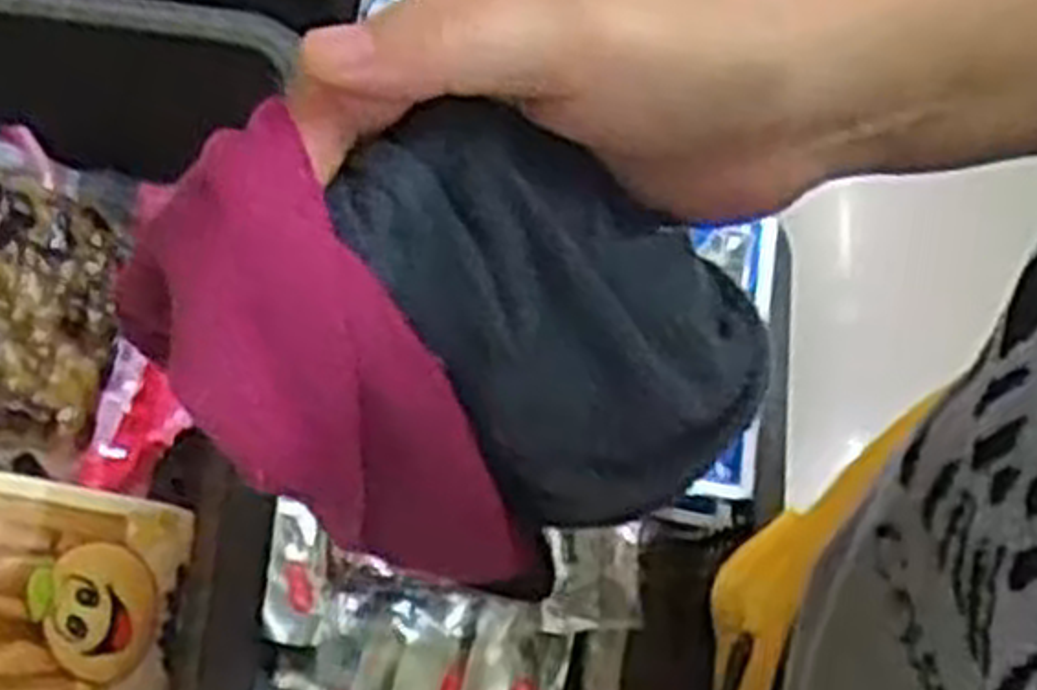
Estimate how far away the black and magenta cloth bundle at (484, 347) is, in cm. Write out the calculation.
Opposite edges: (206, 143), (677, 499)
Actual size ~ 13.1 cm
Size in the image = sqrt((677 - 206)**2 + (499 - 143)**2) = 590 px
Focal length ~ 1450 px
Depth = focal length * actual size / size in the image = 1450 * 13.1 / 590 = 32.2 cm
